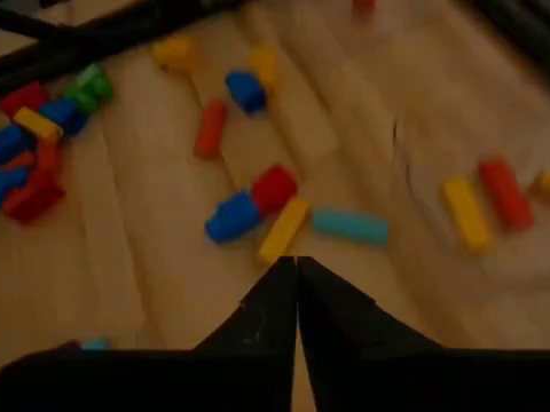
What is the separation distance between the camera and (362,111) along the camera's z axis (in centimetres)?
45.7

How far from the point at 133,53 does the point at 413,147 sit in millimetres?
428

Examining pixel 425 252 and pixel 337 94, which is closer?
pixel 425 252

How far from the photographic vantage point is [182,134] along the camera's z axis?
1.565ft

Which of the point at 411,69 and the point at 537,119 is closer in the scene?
the point at 537,119

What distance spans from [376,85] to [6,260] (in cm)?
50.1

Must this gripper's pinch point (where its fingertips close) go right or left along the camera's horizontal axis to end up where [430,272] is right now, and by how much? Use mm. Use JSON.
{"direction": "right", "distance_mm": 144}

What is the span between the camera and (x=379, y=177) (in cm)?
41.6

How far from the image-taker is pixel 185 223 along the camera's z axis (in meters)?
0.42

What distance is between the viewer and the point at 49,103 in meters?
0.49

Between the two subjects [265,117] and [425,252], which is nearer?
[425,252]

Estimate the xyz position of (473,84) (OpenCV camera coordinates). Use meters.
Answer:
(0.239, -0.147, 0.454)

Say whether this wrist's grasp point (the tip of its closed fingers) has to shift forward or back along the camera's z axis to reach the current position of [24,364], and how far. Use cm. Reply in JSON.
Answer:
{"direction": "back", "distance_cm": 7.5}

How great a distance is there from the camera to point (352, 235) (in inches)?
14.94

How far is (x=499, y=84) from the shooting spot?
1.474ft

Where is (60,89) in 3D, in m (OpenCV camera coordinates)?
(-0.321, -0.174, 0.540)

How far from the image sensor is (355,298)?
0.255 ft

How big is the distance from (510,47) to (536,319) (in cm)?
33.4

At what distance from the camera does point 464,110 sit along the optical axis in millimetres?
440

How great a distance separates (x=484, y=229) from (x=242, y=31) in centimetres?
41.7

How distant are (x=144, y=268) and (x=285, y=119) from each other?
24.4cm

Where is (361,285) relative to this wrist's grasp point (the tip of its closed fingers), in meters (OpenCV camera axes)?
(0.078, 0.059, 0.259)

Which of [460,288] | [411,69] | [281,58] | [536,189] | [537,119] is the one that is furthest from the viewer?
[281,58]

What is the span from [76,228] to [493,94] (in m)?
0.52

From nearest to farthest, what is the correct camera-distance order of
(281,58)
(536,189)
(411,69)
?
(536,189) → (411,69) → (281,58)

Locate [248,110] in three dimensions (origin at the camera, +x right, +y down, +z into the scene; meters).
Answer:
(-0.035, -0.121, 0.469)

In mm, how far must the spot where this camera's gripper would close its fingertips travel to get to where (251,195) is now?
286
